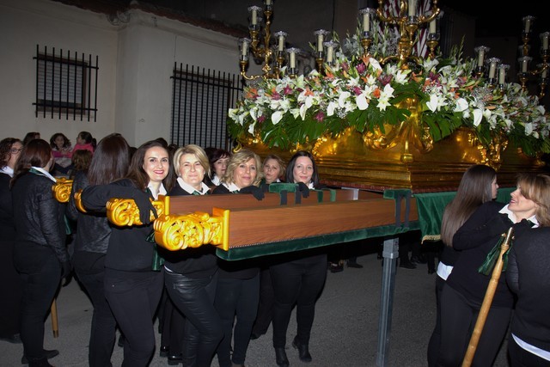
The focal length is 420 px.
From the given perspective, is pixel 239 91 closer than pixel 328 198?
No

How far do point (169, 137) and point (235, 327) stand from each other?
22.1ft

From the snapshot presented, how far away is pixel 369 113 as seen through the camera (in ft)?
10.0

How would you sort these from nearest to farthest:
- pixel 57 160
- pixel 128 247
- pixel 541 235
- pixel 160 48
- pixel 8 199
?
pixel 541 235
pixel 128 247
pixel 8 199
pixel 57 160
pixel 160 48

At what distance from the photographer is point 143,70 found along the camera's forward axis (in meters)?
8.60

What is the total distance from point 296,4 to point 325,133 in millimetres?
9609

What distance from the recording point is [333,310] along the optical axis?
483cm

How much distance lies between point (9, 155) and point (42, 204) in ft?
3.13

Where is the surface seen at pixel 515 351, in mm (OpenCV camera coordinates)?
(1265, 887, 2227)

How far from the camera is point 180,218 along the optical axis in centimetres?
163

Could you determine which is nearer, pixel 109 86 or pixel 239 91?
pixel 109 86

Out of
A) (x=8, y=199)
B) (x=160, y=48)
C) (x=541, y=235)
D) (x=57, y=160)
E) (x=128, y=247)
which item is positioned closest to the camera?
(x=541, y=235)

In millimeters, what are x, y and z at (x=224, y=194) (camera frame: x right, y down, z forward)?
(-304, 67, 2553)

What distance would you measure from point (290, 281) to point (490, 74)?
3.02 meters

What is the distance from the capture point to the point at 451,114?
3143 mm

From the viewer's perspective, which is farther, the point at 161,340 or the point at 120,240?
the point at 161,340

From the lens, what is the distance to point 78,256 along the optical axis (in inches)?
114

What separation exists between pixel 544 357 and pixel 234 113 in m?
3.50

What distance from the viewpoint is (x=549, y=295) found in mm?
2078

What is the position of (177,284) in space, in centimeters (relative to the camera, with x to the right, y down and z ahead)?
(-62, 65, 269)

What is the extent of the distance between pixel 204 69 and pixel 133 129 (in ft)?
7.60

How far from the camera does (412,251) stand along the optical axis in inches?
289

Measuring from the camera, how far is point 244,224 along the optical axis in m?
1.80
